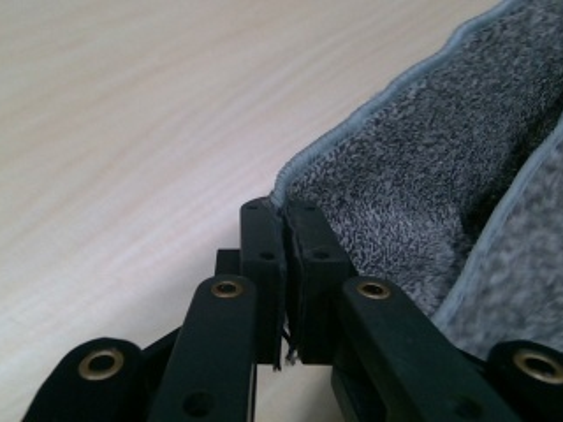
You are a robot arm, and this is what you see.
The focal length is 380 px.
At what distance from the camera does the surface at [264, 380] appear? 18.5 centimeters.
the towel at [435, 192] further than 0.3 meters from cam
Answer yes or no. No.
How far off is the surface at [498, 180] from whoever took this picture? 22.5 centimeters.
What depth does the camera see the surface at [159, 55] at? 30.0 centimeters.
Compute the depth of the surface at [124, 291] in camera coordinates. 19.9 centimeters.
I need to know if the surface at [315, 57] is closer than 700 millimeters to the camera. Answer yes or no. Yes.
